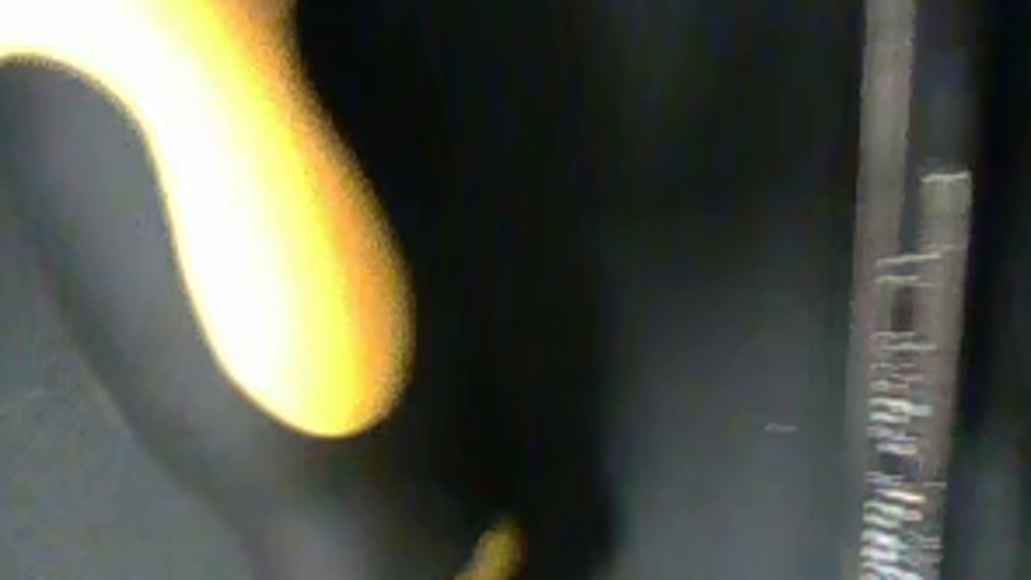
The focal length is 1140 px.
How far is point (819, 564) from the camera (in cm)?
12.8
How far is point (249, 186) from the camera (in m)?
0.082
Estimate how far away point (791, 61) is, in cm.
11.5
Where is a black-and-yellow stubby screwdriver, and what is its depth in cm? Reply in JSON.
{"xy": [295, 393], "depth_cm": 8.7}
